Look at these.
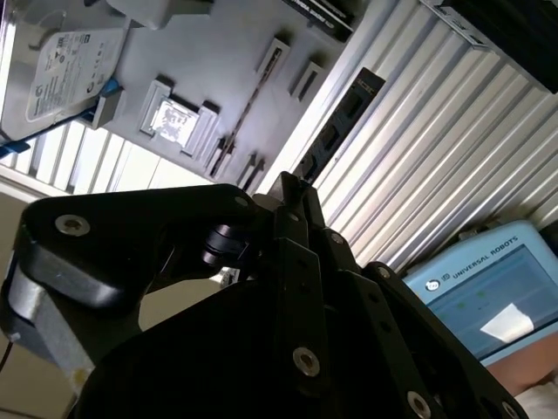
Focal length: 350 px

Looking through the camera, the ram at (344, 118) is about 5.7 in away.
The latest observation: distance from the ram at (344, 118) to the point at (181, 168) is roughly 10.2 in
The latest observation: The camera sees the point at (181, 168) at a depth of 14.4 in.
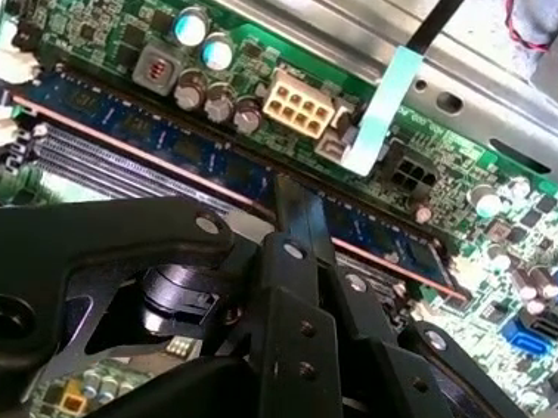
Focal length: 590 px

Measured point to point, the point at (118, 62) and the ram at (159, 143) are 1.2 in apart.
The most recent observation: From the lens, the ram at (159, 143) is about 6.1 in away.
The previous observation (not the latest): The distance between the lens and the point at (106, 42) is 10.5 in.
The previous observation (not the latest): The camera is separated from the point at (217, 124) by 13.3 in.
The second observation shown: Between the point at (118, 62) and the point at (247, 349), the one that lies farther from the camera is the point at (118, 62).
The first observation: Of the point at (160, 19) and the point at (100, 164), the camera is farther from the point at (100, 164).
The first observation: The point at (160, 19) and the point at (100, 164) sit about 9.2 in from each other.
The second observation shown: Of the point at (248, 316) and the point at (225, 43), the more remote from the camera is the point at (225, 43).
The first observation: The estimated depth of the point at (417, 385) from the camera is 2.6 in.
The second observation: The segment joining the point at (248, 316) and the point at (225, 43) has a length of 3.5 in.
